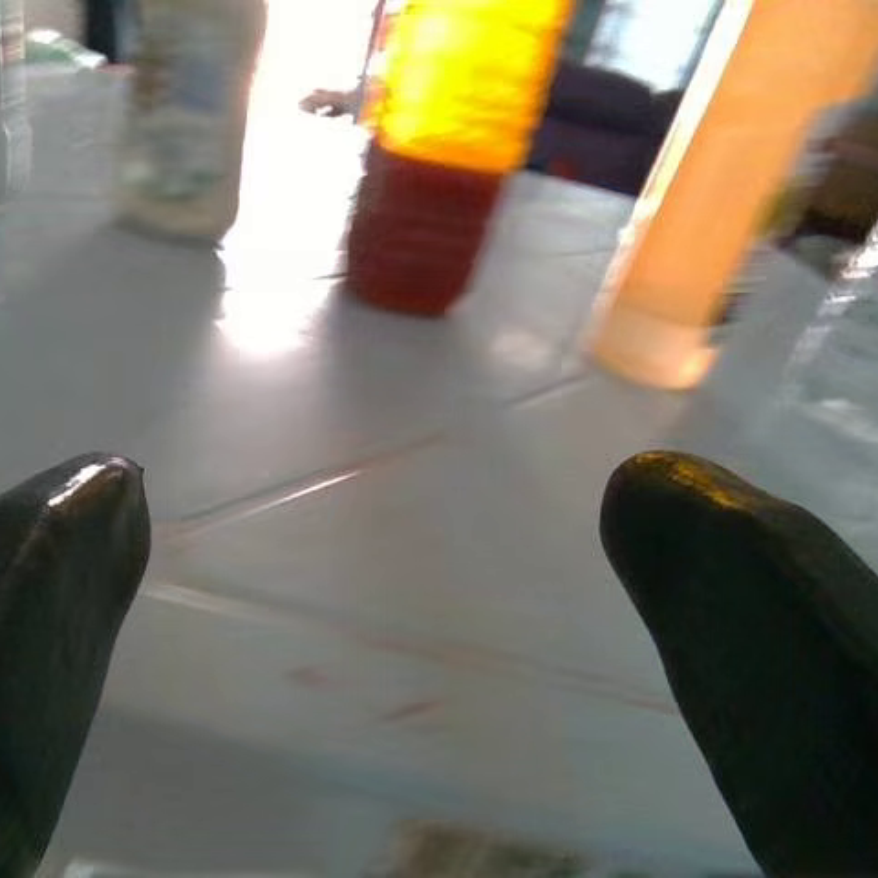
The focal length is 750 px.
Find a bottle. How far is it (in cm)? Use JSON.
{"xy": [471, 64], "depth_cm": 28.4}
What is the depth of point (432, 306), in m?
0.339
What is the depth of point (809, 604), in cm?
6.7
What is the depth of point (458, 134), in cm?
29.8
